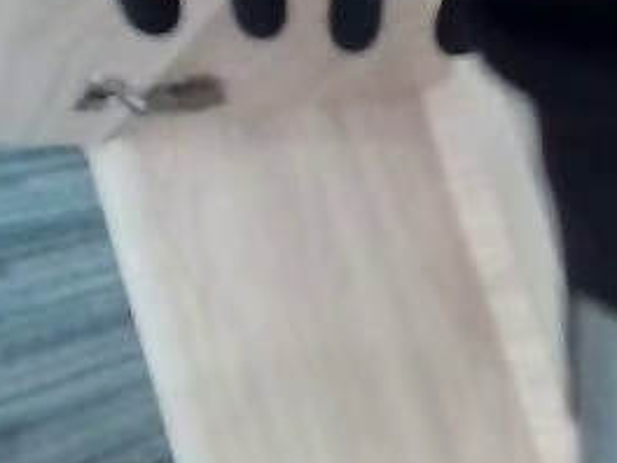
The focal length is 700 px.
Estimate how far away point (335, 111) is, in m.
0.722
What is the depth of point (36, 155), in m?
0.620
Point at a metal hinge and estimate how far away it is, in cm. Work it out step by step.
Pixel: (199, 92)
Edge pixels: (80, 97), (225, 93)
Size in the image = sqrt((225 - 80)**2 + (97 - 93)**2) = 145 px
True size ~ 10.3 cm
Distance = focal length * true size / size in the image = 700 * 10.3 / 145 = 49.7 cm
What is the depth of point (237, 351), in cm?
60.5
